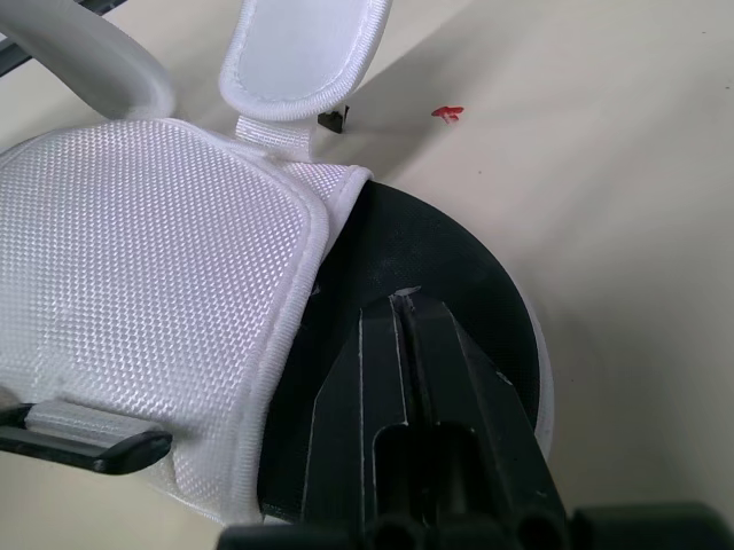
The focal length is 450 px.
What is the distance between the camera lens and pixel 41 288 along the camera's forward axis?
0.333ft

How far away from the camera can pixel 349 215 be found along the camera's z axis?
0.13 meters

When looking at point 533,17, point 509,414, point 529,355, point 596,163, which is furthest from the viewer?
point 533,17

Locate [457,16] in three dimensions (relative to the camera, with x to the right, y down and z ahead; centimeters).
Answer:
(4.1, -12.3, 20.8)

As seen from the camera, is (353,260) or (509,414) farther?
(353,260)

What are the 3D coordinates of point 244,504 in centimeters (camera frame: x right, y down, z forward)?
(-2.3, 4.2, 8.2)

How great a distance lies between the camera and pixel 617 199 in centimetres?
12.4

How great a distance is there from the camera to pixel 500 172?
0.14m

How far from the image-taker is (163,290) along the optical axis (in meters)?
0.10

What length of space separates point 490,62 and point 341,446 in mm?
170

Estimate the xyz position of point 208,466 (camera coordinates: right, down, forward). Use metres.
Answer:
(-0.030, 0.035, 0.082)

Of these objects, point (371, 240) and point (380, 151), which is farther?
point (380, 151)

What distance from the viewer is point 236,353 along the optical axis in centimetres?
8.9

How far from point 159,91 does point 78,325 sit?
0.09m

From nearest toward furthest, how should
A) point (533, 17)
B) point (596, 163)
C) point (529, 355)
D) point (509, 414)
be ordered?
point (509, 414), point (529, 355), point (596, 163), point (533, 17)

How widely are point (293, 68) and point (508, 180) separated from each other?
0.238 feet

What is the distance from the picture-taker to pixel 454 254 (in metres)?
0.12

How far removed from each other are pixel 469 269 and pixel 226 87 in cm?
8.9

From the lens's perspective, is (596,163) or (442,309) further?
(596,163)

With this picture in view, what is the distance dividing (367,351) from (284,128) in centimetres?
8.6

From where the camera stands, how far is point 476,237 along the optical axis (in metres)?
0.13

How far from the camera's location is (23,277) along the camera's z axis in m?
0.10

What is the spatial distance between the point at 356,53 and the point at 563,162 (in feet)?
0.23
